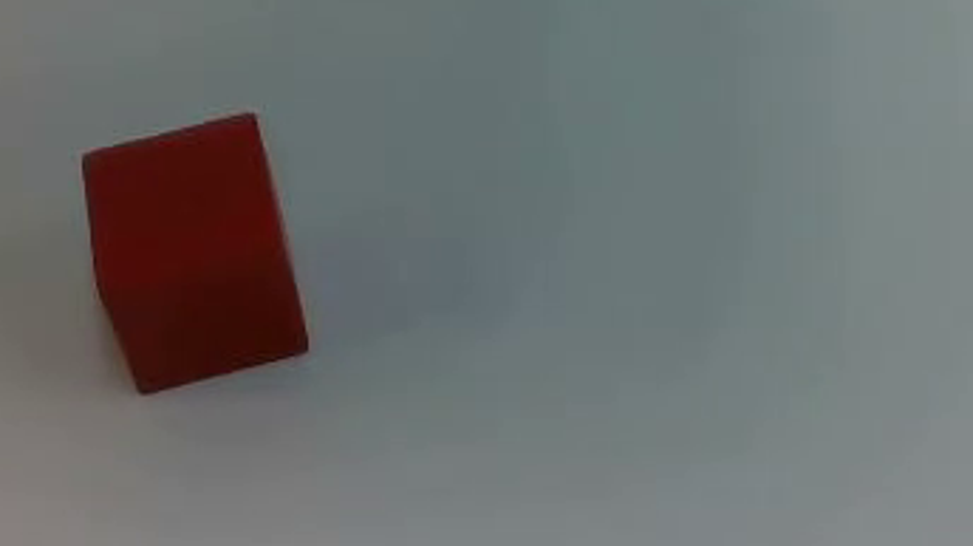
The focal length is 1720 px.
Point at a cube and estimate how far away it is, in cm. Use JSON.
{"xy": [193, 250], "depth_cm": 44.5}
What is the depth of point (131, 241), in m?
0.448
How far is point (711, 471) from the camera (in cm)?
44.9
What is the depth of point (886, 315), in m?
0.479
